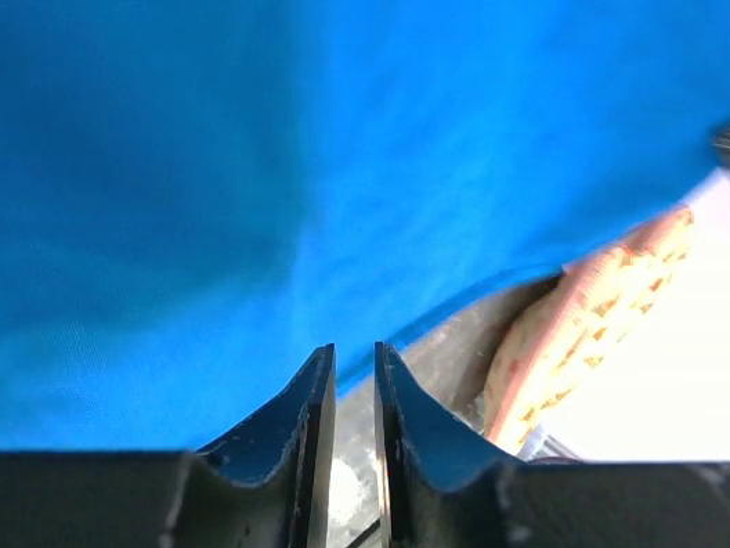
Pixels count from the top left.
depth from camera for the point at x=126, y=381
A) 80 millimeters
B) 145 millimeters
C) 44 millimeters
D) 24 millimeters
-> B
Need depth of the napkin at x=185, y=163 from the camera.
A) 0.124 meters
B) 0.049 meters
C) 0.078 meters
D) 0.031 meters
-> A
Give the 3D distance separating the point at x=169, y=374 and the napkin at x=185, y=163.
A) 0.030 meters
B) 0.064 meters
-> B
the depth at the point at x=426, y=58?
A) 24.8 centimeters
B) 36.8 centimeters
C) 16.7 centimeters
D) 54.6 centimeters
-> C
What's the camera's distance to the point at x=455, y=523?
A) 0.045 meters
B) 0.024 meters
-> A
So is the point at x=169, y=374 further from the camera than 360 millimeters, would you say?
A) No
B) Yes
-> A
